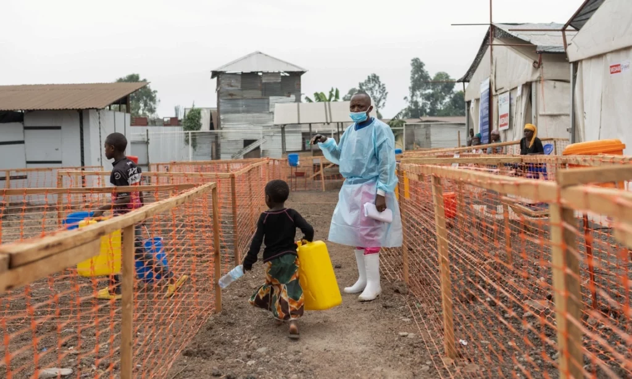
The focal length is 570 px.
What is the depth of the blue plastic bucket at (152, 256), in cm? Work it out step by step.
Endpoints: (151, 237), (151, 283)
Actual size ≈ 39.6 cm
Apparent size = 283 − 237 = 46 px
Depth = focal length × actual size ÷ apparent size = 570 × 39.6 ÷ 46 = 490.7 cm
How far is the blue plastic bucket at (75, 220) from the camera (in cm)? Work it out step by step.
Endpoints: (63, 225), (93, 212)
Actual size ≈ 31.0 cm
Apparent size = √((93 − 63)² + (225 − 212)²) = 33 px
Depth = focal length × actual size ÷ apparent size = 570 × 31.0 ÷ 33 = 535.5 cm
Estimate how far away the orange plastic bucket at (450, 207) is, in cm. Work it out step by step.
Endpoints: (449, 192), (451, 218)
Actual size ≈ 34.5 cm
Apparent size = √((451 − 449)² + (218 − 192)²) = 26 px
Depth = focal length × actual size ÷ apparent size = 570 × 34.5 ÷ 26 = 756.3 cm
